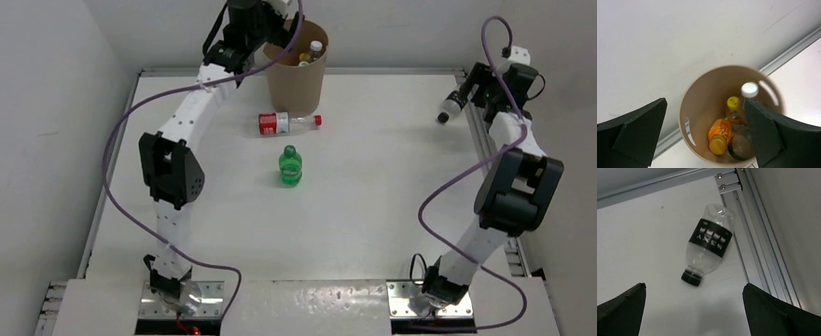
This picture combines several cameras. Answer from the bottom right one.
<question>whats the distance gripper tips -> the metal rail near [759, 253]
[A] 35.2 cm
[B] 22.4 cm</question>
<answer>B</answer>
